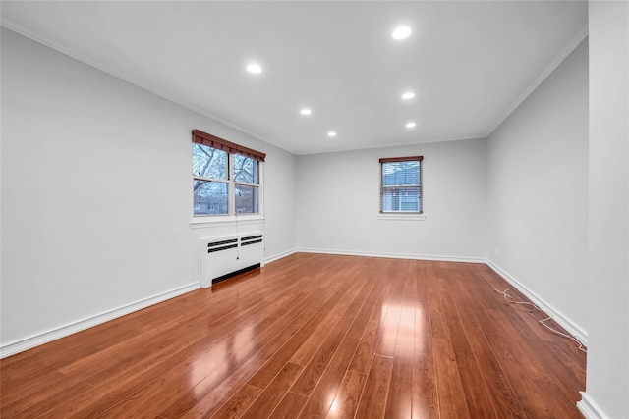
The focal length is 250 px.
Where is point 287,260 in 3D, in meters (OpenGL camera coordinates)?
(-0.58, -1.11, -5.34)

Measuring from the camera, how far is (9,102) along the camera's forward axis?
1896 millimetres

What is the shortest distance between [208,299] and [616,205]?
3509 millimetres

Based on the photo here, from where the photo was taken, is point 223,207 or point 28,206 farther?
point 223,207

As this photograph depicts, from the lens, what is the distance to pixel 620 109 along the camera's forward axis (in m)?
1.14

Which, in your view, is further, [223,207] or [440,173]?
[440,173]

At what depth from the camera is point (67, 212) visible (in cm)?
221

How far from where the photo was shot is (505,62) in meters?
2.36

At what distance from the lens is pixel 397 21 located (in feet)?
5.99

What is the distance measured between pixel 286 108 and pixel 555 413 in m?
3.70

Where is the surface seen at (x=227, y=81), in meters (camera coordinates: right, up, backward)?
(-0.96, 1.41, -2.72)

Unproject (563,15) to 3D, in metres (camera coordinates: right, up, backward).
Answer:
(1.80, 1.40, -1.78)

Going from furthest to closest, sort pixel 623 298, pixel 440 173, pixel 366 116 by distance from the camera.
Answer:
pixel 440 173 > pixel 366 116 > pixel 623 298

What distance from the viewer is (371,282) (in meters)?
3.73

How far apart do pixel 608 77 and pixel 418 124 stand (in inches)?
119

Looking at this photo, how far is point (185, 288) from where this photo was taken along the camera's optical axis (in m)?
3.27

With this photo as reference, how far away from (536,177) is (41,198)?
489 cm

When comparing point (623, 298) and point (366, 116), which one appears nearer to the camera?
point (623, 298)

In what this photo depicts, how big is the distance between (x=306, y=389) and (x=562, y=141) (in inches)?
122

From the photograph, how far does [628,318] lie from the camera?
1085 millimetres

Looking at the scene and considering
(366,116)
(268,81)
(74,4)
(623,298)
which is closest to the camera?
(623,298)

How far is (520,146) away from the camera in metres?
3.25

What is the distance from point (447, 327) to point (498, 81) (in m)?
2.69
